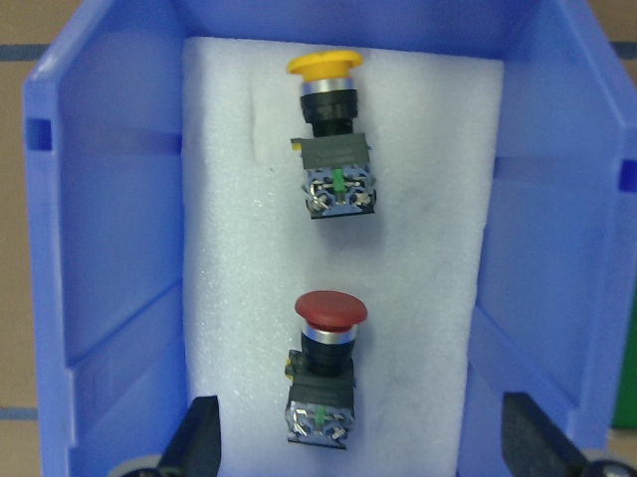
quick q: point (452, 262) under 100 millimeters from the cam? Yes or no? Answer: no
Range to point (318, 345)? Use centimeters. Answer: It's roughly 24.0 centimeters from the lens.
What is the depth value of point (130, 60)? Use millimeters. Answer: It's 198 millimeters away.
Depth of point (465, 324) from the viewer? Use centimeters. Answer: Approximately 26.6 centimeters.
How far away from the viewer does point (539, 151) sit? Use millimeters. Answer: 201 millimeters from the camera.
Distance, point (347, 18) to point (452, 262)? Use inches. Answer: It's about 5.6 inches.
